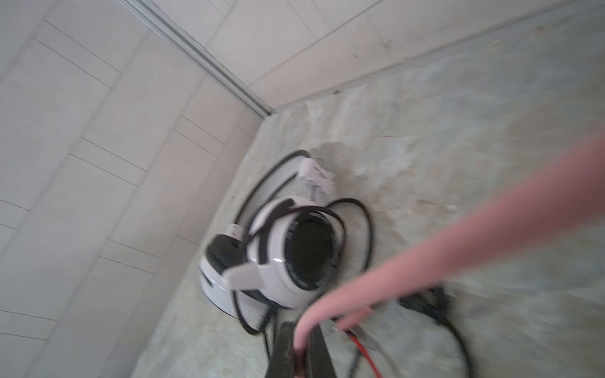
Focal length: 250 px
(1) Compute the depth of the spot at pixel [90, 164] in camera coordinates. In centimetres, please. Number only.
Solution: 51.1
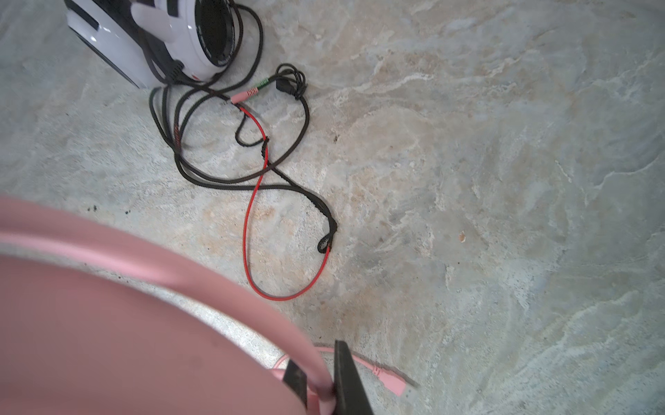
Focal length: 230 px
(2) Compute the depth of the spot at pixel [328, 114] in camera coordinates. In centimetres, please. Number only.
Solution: 28.6
